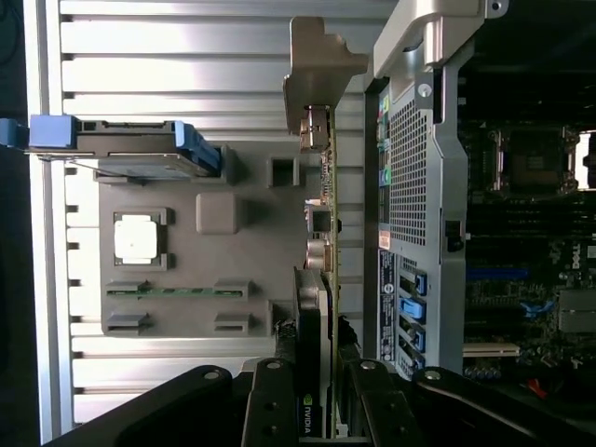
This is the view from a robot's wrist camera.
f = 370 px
How far is the point at <370, 97> from me, looking through this camera? No need to be exact.
Answer:
15 inches
Give me the depth of the point at <192, 83>. No need to be exact.
Answer:
15 inches
Please report the distance between the lens and the point at <36, 271>. No need to be exact.
Answer:
15 inches
